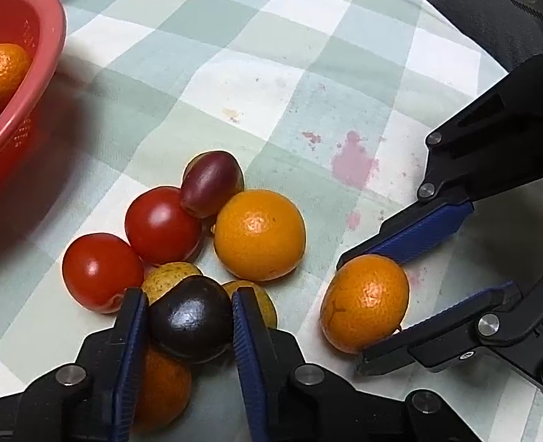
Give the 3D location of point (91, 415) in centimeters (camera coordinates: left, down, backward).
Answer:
(3.4, 4.0, -6.6)

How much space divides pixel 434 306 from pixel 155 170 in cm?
14.6

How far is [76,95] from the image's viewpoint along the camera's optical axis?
0.638 feet

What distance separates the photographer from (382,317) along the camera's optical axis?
0.13 m

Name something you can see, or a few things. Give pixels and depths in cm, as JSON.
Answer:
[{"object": "dark plum", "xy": [191, 318], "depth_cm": 11.2}, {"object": "orange", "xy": [161, 388], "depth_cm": 11.4}]

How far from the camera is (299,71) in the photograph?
0.696ft

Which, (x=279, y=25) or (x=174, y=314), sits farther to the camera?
(x=279, y=25)

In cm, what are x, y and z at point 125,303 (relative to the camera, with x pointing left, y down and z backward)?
(4.2, 2.5, -10.7)

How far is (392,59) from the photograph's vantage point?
0.769ft

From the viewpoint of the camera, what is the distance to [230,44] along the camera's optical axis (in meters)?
0.23

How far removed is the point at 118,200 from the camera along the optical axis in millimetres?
171

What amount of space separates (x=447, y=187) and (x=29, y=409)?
0.15 metres

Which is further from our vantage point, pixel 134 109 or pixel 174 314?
pixel 134 109

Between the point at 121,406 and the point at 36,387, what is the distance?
0.02 meters

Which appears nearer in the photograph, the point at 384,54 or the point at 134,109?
the point at 134,109

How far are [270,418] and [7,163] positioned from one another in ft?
0.52

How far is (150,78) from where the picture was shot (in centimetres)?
20.2

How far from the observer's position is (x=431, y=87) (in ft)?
0.74
